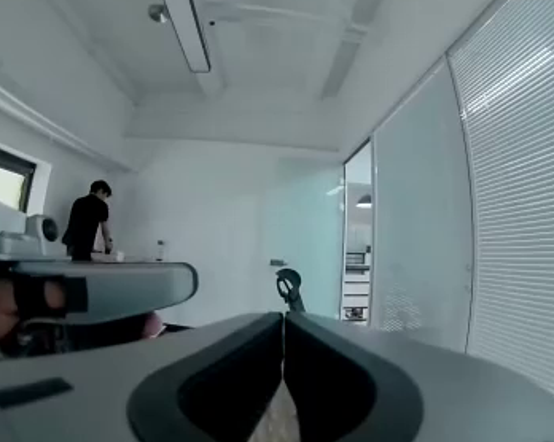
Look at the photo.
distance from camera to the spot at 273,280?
288 centimeters
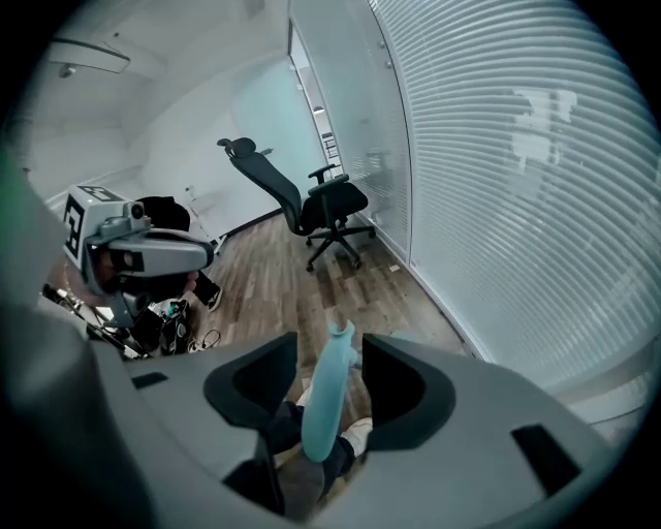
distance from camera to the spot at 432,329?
68 centimeters
